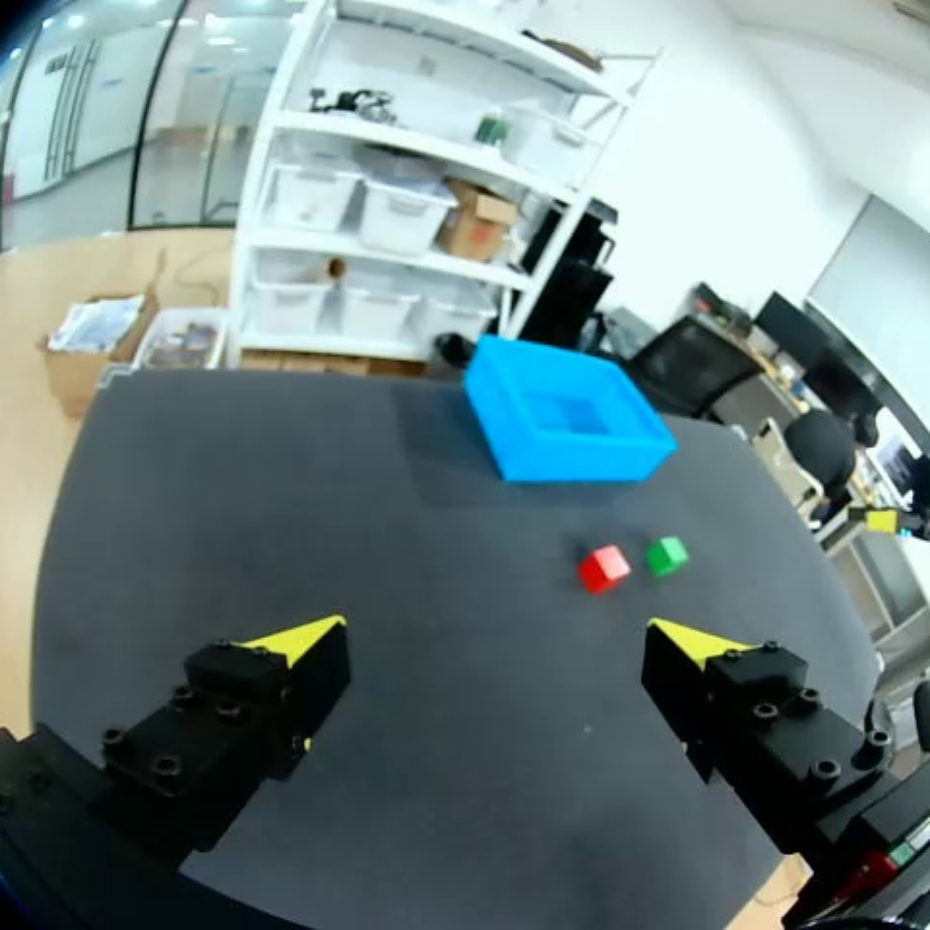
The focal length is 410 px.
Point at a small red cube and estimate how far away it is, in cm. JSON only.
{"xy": [605, 566], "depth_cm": 34.9}
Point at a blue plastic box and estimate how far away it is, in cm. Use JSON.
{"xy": [562, 415], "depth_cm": 54.3}
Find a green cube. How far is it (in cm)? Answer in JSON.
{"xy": [665, 557], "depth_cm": 40.3}
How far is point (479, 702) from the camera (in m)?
0.247
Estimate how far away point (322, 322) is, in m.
1.404
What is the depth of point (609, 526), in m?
0.435
